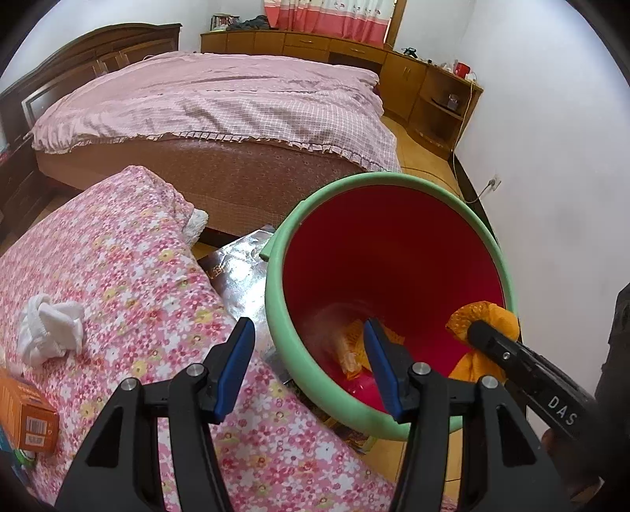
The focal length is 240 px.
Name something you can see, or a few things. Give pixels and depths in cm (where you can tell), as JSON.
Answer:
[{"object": "wad", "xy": [488, 315], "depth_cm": 13.6}, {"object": "orange box", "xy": [28, 422]}, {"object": "silver foil pack", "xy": [244, 272], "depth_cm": 44.3}, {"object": "pink checked spread", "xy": [221, 99], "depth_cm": 54.3}, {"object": "white crumpled tissue", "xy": [49, 327]}]

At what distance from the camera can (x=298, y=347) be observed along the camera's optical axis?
13.1 centimetres

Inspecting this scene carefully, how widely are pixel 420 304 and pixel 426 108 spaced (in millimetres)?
2295

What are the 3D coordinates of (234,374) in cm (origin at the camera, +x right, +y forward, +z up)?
(-2.9, 8.1, -4.3)

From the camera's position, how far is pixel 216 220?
2.234 feet

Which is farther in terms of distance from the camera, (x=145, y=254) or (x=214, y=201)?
(x=214, y=201)

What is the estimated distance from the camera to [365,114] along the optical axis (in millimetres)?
556

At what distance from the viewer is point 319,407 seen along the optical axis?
12.2 cm

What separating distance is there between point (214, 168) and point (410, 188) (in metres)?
0.51

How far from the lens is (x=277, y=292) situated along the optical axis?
153 millimetres

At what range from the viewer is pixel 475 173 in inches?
53.40

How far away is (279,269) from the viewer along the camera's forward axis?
6.49 inches

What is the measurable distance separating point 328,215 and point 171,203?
235mm

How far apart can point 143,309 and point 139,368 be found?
4.2 centimetres

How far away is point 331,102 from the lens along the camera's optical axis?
564 millimetres

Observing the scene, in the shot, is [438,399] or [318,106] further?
[318,106]

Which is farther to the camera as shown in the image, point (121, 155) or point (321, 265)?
point (121, 155)

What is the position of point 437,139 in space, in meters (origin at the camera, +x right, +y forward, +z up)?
(1.171, 1.843, 1.135)
